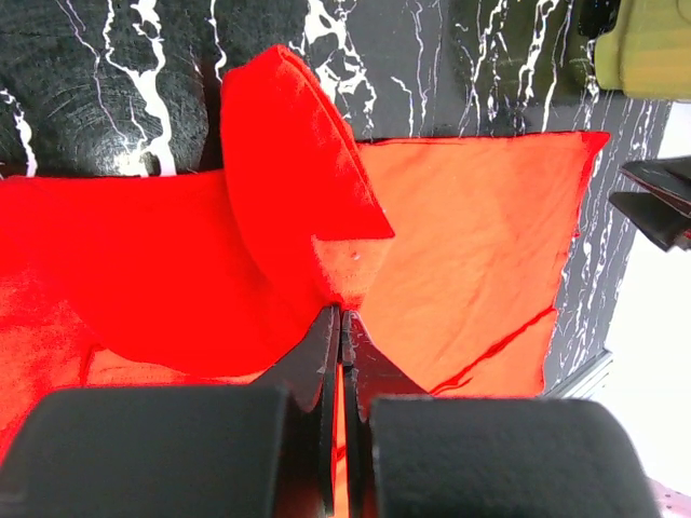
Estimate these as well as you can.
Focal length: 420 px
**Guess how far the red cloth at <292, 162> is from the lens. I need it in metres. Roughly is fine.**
Roughly 0.17 metres.

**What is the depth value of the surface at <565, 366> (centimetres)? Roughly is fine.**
About 66 centimetres.

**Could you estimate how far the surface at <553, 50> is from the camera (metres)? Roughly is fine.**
Somewhere near 0.37 metres.

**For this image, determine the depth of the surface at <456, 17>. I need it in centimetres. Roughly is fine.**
Estimated at 29 centimetres.

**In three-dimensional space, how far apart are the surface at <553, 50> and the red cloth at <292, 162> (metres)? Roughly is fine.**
I'd say 0.33 metres.

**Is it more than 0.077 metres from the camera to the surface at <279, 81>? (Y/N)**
Y

